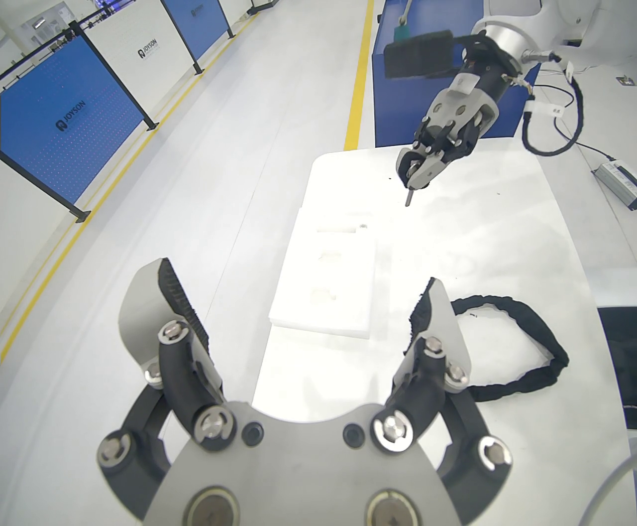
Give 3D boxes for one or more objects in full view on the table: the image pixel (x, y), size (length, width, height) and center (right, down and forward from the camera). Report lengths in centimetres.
1. white foam block: [325, 285]; [29.2, 19.2, 3.8]; [2.3, 1.0, 52.7] cm

